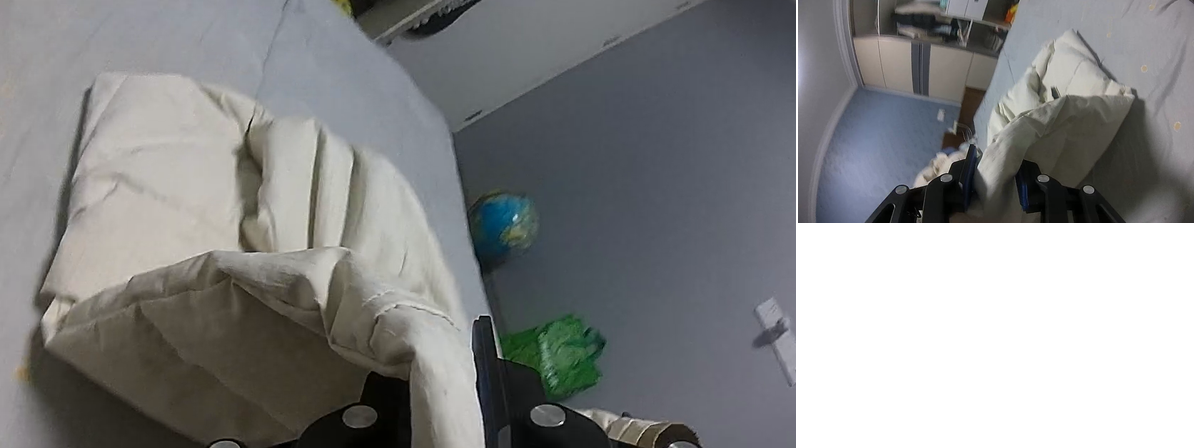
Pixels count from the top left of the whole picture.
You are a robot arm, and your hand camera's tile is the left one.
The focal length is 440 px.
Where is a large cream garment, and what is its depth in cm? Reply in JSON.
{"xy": [206, 198], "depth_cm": 29.6}
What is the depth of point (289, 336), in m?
0.12
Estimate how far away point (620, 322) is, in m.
1.57
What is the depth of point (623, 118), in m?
2.01
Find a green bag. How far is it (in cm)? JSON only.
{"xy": [556, 352], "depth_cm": 154.3}
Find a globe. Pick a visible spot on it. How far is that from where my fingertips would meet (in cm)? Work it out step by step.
Where the fingertips would meet: pixel (452, 342), depth ≈ 13.1 cm
Globe: pixel (504, 222), depth ≈ 172.2 cm
Ahead = object depth − fingertip depth = 172.2 − 13.1 = 159.1 cm
Right of the fingertips ≈ 20.3 cm
Down from the fingertips ≈ -6.0 cm
Distance = √(ahead² + right² + down²) = √(159.1² + 20.3² + (-6.0)²) = 160.5 cm
